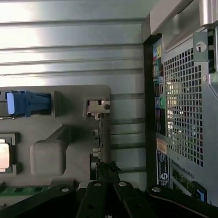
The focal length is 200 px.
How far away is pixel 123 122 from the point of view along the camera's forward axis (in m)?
0.318

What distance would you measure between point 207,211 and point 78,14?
0.303 metres

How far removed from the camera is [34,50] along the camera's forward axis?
0.301m

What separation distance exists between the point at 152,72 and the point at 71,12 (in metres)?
0.157

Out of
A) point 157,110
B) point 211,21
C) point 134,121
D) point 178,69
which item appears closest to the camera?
point 211,21

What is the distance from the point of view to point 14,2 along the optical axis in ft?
0.968

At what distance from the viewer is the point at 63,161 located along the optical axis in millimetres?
169

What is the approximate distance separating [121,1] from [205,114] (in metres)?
0.228

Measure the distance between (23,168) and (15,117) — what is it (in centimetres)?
17.6

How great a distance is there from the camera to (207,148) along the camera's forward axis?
171mm

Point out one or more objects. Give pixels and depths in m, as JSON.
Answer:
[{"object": "blue plastic clip", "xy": [28, 104], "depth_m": 0.174}, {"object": "open computer case", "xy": [183, 101], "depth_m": 0.212}, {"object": "slatted aluminium table", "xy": [38, 36], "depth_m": 0.301}, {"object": "narrow green memory stick", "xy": [13, 190], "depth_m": 0.287}, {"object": "gpu", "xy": [96, 146], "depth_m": 0.237}]

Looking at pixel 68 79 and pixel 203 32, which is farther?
pixel 68 79

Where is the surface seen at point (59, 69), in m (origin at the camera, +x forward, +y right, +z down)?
(0.306, -0.078, -0.061)

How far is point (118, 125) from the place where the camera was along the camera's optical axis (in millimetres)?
318

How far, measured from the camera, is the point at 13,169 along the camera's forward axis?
287mm

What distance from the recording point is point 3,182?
0.969 feet

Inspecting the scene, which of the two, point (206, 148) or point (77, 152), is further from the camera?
point (77, 152)

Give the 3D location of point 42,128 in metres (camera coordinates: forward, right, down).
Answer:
(0.301, -0.104, 0.031)
